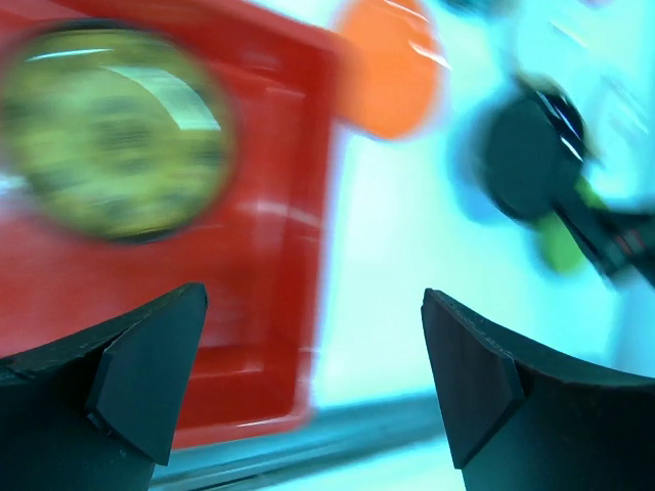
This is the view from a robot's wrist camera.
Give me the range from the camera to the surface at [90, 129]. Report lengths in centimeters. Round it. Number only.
25
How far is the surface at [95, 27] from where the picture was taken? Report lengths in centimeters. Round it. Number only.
25
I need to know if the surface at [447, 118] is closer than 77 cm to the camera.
yes
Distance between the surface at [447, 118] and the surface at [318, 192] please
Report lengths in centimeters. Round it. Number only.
26
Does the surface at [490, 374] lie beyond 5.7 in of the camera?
no
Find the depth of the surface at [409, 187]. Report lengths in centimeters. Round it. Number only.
45
